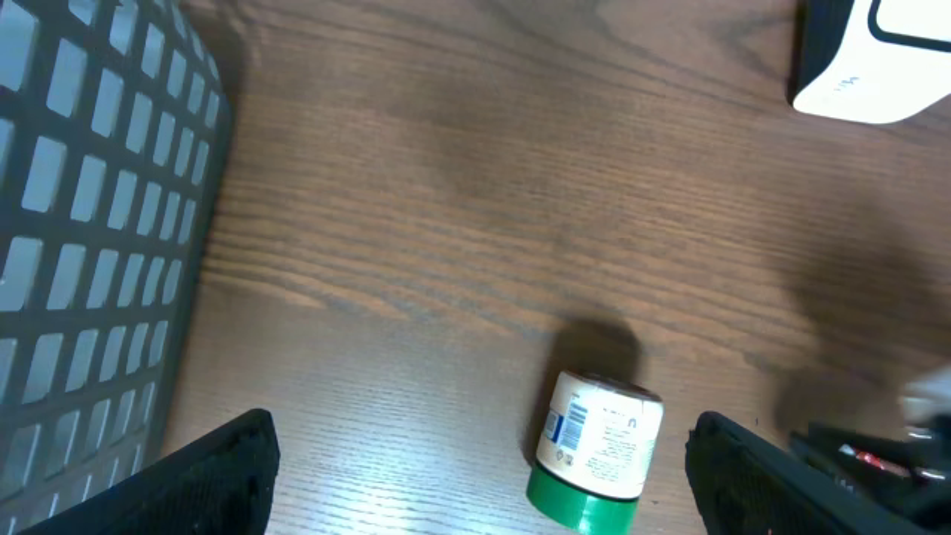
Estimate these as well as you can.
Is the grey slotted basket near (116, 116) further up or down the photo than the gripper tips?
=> up
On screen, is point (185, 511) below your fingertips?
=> yes
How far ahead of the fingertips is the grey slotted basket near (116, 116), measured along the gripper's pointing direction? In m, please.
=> 0.14
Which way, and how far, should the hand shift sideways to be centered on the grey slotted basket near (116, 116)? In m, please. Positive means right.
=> -0.15
